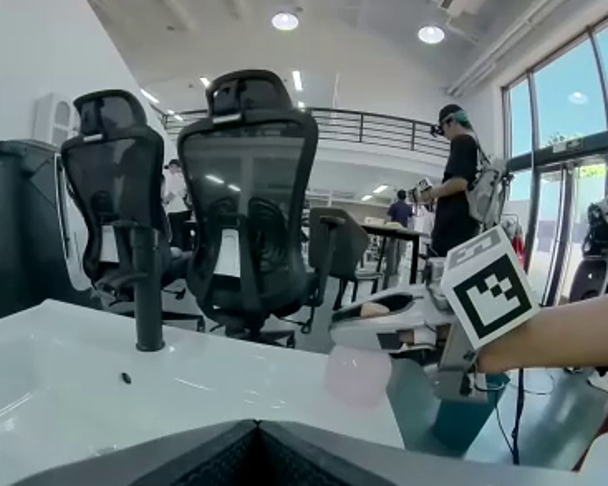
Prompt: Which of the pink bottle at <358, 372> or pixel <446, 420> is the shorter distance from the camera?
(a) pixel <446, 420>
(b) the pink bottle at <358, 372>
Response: (b)

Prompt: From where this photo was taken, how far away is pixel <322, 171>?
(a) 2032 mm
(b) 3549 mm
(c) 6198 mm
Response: (c)

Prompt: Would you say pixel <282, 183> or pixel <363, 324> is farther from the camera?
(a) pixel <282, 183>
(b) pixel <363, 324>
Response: (a)

